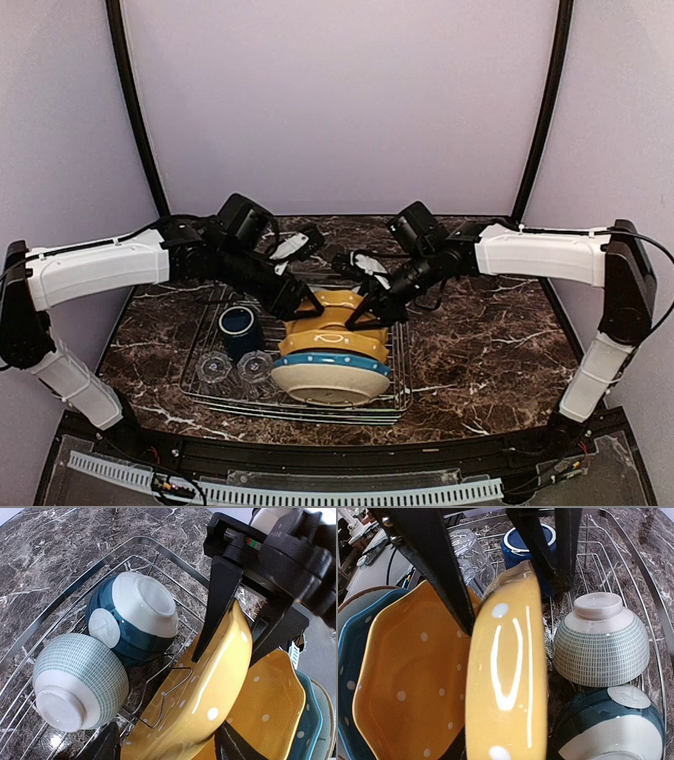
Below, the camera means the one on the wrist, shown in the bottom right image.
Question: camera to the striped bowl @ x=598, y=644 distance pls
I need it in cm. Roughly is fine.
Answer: Maybe 13 centimeters.

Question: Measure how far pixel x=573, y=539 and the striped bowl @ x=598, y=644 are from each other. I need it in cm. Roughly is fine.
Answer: Roughly 9 centimeters.

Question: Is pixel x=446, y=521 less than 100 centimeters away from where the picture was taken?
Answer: yes

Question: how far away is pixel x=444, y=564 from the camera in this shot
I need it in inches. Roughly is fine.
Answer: Around 2 inches.

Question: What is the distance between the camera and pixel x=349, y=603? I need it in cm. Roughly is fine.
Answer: I'd say 11 centimeters.

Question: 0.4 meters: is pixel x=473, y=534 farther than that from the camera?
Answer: no

